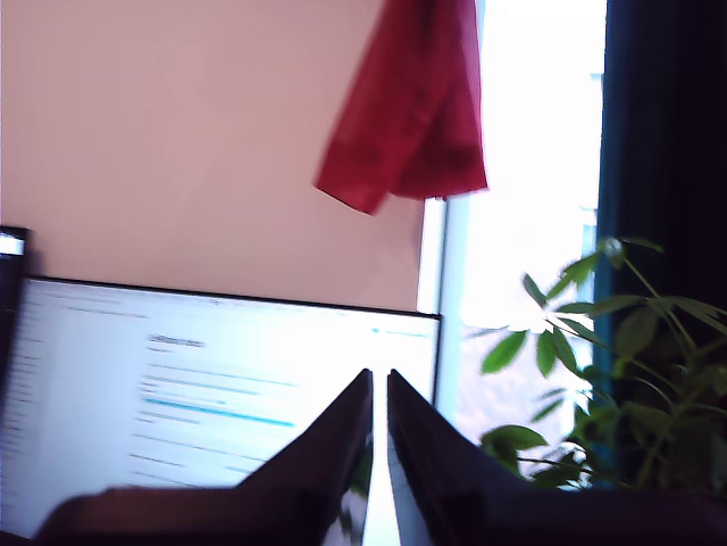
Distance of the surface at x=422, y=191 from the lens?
599 mm
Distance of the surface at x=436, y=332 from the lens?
515 mm
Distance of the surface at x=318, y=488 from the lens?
77 mm
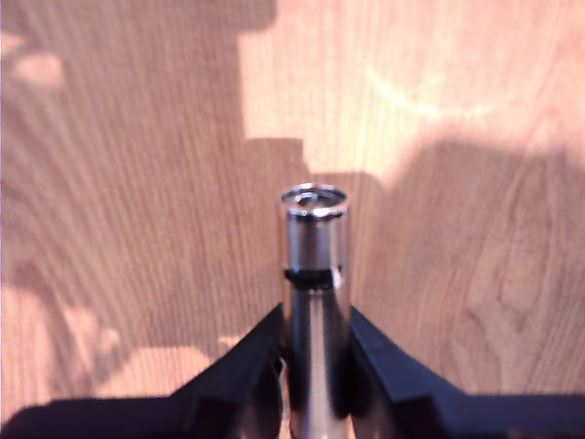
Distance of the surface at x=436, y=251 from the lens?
138 mm
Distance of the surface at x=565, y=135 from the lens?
124 mm
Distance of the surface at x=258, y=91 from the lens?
120 mm
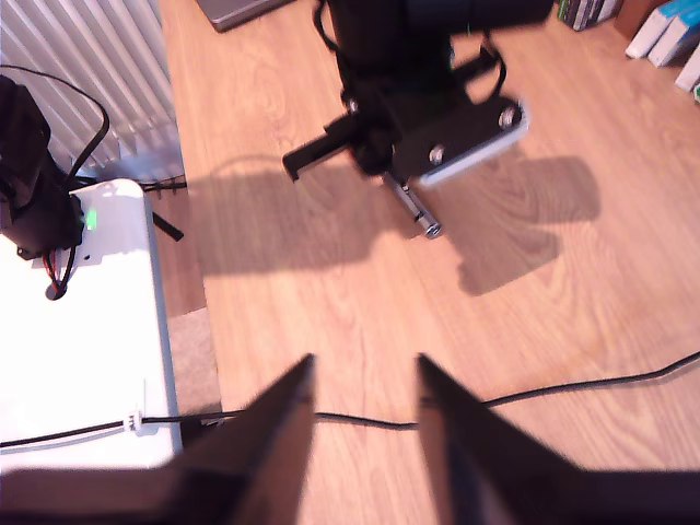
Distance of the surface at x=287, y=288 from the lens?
423 mm
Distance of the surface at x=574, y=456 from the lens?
344 mm
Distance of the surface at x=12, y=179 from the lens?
360 mm
